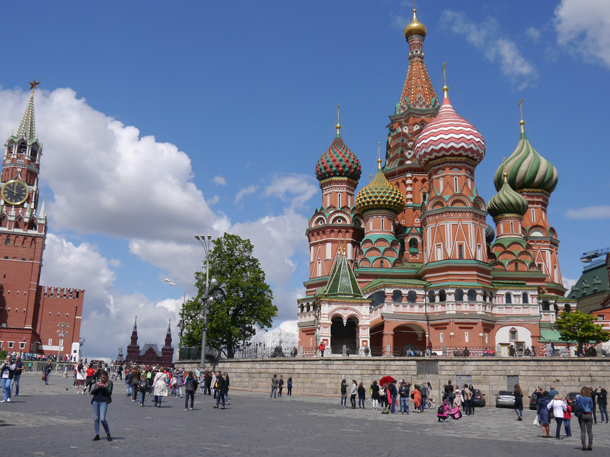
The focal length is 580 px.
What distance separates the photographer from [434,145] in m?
45.4

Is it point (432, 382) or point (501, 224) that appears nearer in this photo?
point (432, 382)

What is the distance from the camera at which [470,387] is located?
26.1 metres

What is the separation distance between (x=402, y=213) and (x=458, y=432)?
118ft

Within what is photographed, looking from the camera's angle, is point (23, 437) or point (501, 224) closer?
point (23, 437)

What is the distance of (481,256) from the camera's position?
42.7m

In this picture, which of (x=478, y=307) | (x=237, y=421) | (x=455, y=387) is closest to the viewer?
(x=237, y=421)

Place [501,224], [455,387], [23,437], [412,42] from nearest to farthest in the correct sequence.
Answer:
1. [23,437]
2. [455,387]
3. [501,224]
4. [412,42]

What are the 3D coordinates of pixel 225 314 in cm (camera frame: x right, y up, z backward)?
(-540, -583, -3879)

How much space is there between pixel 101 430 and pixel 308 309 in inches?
1368

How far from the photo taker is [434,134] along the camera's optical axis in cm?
4580

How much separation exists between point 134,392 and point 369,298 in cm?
2230

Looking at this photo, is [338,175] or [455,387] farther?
[338,175]

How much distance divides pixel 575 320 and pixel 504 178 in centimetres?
1866

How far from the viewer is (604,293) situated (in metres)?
64.5

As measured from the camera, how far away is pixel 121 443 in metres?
10.8

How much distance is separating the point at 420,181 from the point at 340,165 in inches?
289

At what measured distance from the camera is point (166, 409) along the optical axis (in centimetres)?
1940

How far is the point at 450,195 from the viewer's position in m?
43.5

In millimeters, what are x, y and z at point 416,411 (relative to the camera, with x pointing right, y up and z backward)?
(4645, -7669, -24291)

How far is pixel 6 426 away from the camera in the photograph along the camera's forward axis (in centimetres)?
1236

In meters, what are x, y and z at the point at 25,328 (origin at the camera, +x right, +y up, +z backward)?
(-34.73, -12.49, -70.61)

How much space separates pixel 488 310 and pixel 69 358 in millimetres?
60133
